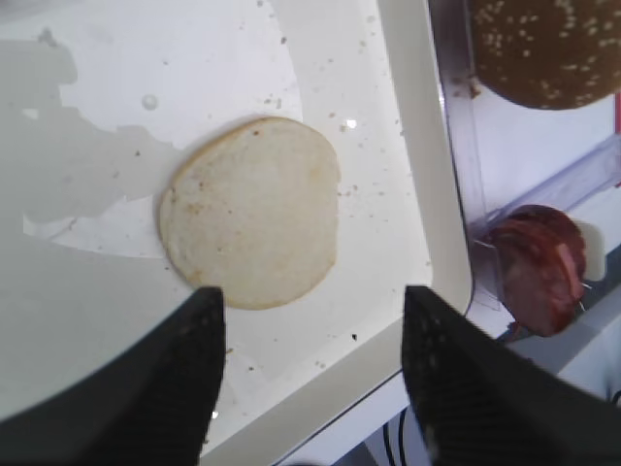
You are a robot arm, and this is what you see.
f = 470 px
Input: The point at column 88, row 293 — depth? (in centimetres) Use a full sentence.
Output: From the viewpoint of this photo, the point at column 88, row 293 is 19.7 centimetres away.
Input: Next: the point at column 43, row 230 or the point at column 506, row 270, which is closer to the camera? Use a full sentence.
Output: The point at column 43, row 230 and the point at column 506, row 270 differ in depth, and the closer of them is the point at column 43, row 230.
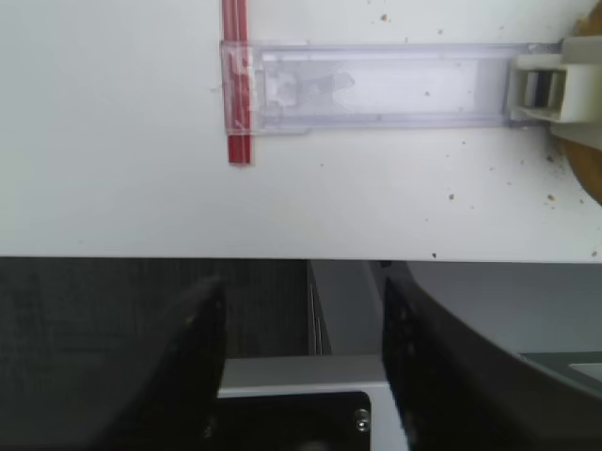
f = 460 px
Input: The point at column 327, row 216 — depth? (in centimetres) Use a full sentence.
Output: From the viewpoint of this photo, the point at column 327, row 216 is 22.0 centimetres away.
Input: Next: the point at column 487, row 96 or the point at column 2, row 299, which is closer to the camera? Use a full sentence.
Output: The point at column 487, row 96 and the point at column 2, row 299 differ in depth, and the closer of them is the point at column 487, row 96.
